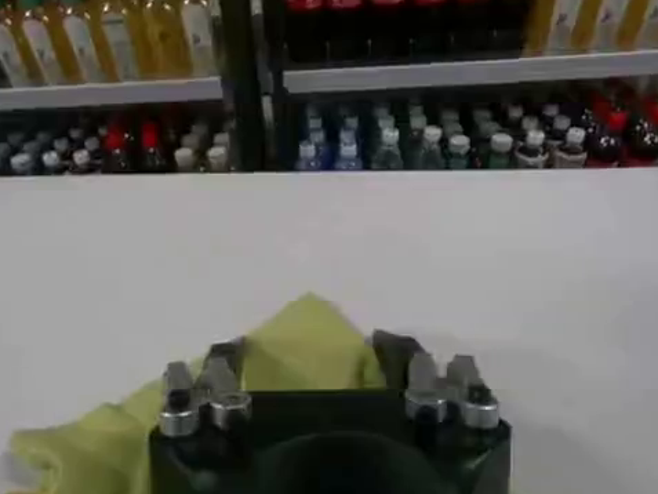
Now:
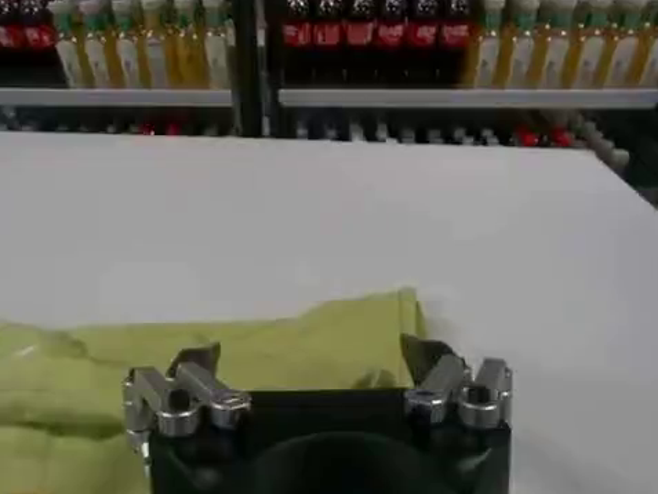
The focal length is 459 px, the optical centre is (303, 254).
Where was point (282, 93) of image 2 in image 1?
[287, 76]
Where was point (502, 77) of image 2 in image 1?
[586, 36]
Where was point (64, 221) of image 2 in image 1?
out of view
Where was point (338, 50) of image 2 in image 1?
[361, 12]
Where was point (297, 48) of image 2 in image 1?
[305, 14]
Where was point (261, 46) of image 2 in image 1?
[257, 13]
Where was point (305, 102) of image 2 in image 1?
[318, 87]
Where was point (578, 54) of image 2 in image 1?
out of view
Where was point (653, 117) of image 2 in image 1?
out of view
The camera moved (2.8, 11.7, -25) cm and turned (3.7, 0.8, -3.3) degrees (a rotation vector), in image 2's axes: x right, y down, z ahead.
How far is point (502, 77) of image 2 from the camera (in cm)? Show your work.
Match in image 1: (586, 36)
Lens distortion: small
Corrected for the turn = (586, 36) rotated by (-3.7, -0.8, 3.3) degrees = (581, 89)
Disparity in x = 581 - 502 = 79 px
Pixels from centre = 581 - 303 = 278 px
Depth = (focal length * move right - pixels from centre * move ahead) / disparity = (459 * 2.8 - 278 * (-25)) / 79 = (1285.2 - (-6950)) / 79 = 8235.2 / 79 = 104.2 cm
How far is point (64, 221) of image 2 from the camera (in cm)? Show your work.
Match in image 1: out of view, so can't triangulate
Depth by eye ≈ 45.3 cm
